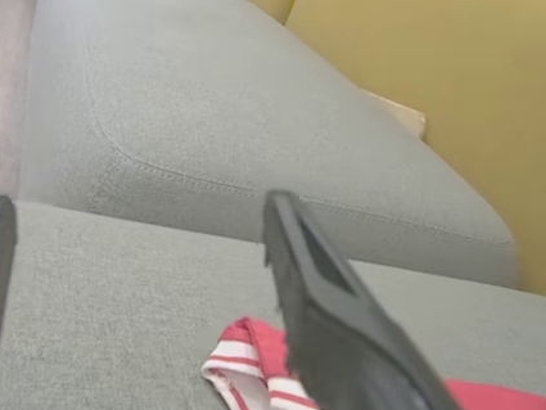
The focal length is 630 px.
Please tell me the depth of the spot at pixel (261, 154) as seen from the camera. Answer in cm.
Close to 68.2 centimetres.

How far does the spot at pixel (13, 25) lie from the point of view of this shot? Answer in cm.
Maybe 185.6 centimetres.

Which sits further from the lens, the spot at pixel (206, 292) or the spot at pixel (134, 34)?
The spot at pixel (134, 34), I'd say.

How far apart, point to point, are the spot at pixel (153, 63) and the spot at pixel (206, 292)? Answer in cm.
It's about 48.8 centimetres.

